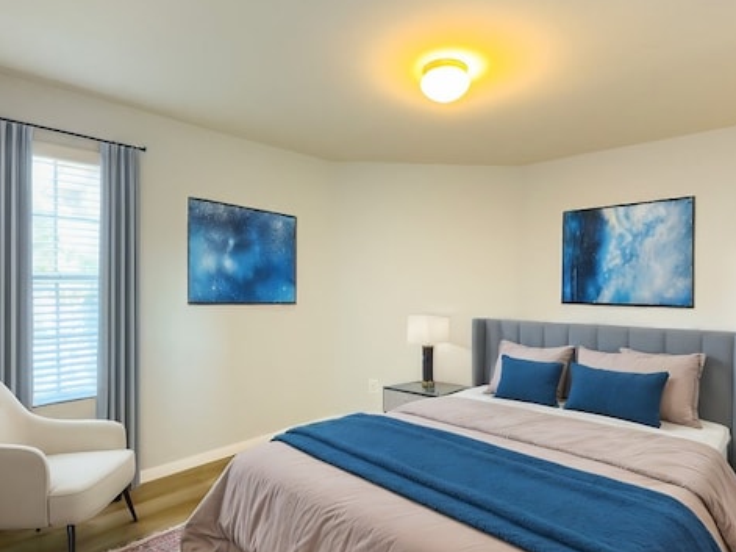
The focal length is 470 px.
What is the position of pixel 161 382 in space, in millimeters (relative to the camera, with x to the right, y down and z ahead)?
(-1493, 778, 3537)

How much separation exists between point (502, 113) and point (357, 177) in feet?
6.07

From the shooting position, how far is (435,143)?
3870 millimetres

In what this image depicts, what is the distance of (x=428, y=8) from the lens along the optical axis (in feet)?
6.56

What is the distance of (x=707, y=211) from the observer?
10.5 feet

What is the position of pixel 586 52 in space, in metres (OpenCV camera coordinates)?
(1.07, -1.09, 2.29)

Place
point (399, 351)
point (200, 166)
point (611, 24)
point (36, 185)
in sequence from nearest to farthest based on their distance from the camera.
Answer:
point (611, 24) < point (36, 185) < point (200, 166) < point (399, 351)

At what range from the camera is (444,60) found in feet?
7.84

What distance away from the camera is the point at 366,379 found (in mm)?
4632

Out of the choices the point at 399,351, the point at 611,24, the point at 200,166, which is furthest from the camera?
the point at 399,351

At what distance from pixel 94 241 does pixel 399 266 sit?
97.3 inches

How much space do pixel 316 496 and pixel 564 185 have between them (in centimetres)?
327

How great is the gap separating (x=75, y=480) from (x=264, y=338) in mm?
1949

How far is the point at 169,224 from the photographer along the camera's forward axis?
3623mm

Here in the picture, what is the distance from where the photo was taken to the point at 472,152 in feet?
13.2

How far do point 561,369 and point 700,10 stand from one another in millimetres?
2261

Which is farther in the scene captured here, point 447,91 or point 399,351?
point 399,351

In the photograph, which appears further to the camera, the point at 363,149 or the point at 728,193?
the point at 363,149

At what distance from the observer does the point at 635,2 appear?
1873mm

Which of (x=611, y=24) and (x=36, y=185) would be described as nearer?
(x=611, y=24)

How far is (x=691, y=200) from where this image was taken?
3266 millimetres

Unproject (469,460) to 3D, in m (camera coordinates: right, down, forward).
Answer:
(0.46, 0.84, 2.11)

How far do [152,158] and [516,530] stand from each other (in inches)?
131
